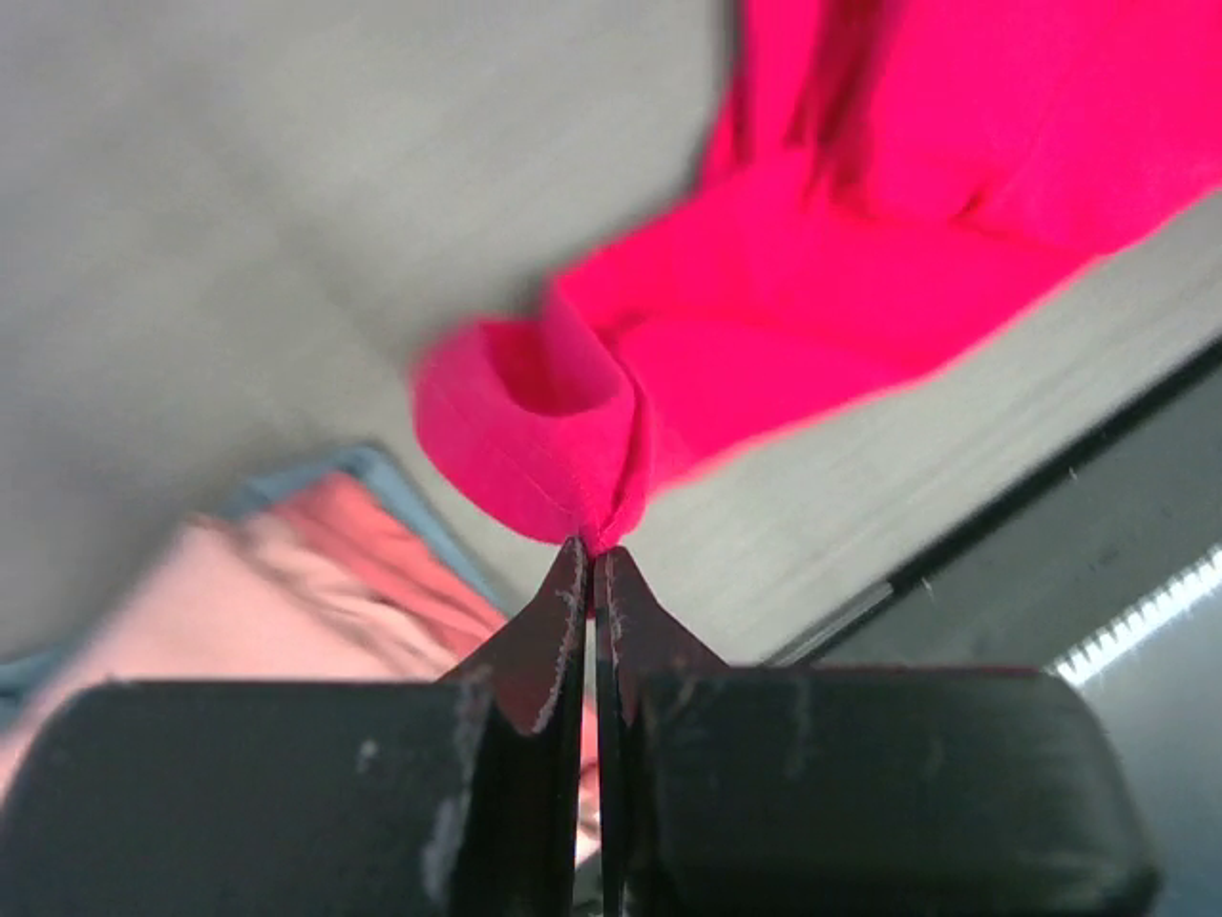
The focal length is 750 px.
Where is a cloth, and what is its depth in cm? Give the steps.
Pixel: (923, 161)
Edges: (730, 86), (920, 376)
Apparent size = sqrt((920 - 730)^2 + (376 - 86)^2) = 347 px
Actual size ≈ 16.9 cm
Depth = focal length * actual size / apparent size = 750 * 16.9 / 347 = 36.5 cm
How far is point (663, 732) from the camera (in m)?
0.036
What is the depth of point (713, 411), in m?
0.357
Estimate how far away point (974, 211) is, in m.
0.351
